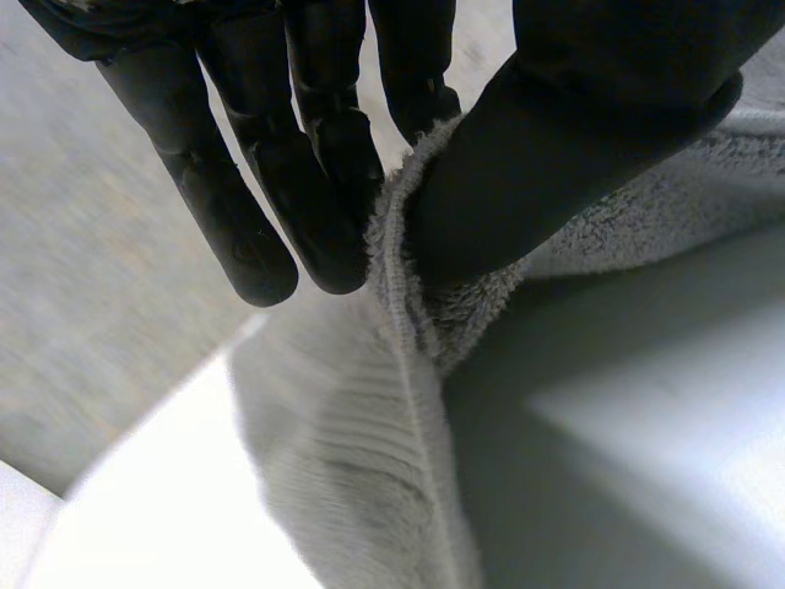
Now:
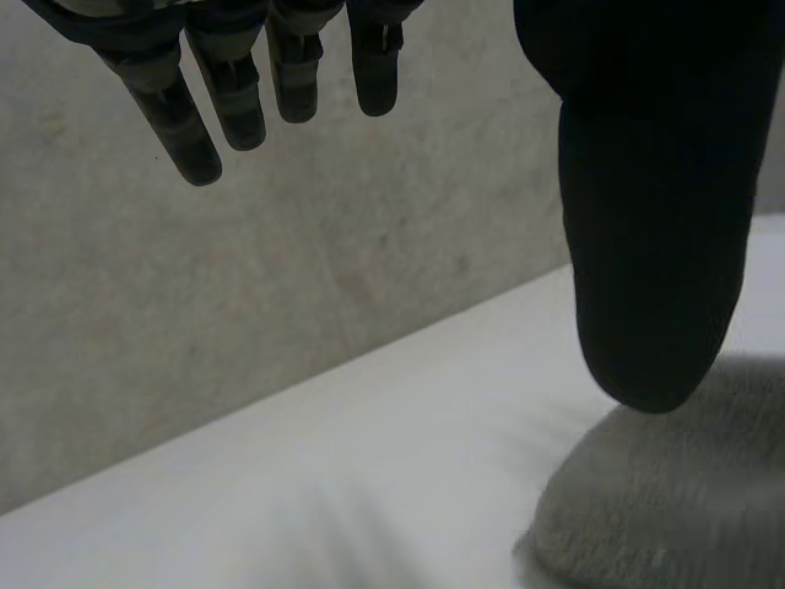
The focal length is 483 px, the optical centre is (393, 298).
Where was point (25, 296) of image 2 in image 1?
out of view
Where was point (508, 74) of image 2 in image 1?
out of view
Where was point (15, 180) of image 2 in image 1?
out of view
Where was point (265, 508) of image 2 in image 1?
[296, 388]
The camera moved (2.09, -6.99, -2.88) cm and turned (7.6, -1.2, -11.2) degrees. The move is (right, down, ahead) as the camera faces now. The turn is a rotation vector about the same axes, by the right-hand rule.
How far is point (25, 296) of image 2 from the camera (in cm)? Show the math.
Match in image 1: out of view, so can't triangulate
Depth: about 54.9 cm
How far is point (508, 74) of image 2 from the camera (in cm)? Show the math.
Match in image 1: out of view, so can't triangulate
Depth: about 72.1 cm
